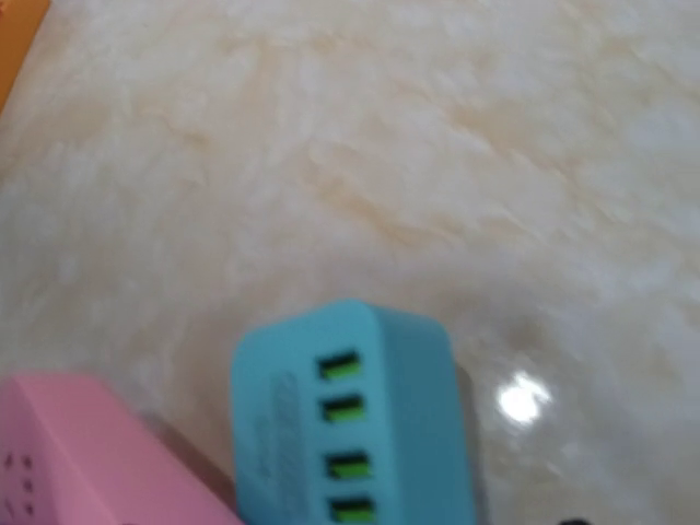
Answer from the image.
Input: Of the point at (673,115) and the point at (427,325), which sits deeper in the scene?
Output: the point at (673,115)
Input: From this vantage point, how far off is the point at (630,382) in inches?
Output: 5.7 inches
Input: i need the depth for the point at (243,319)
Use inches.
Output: 7.8 inches
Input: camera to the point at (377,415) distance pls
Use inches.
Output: 4.2 inches
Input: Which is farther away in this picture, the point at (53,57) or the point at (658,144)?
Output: the point at (53,57)
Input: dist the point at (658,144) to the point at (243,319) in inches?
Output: 6.1 inches
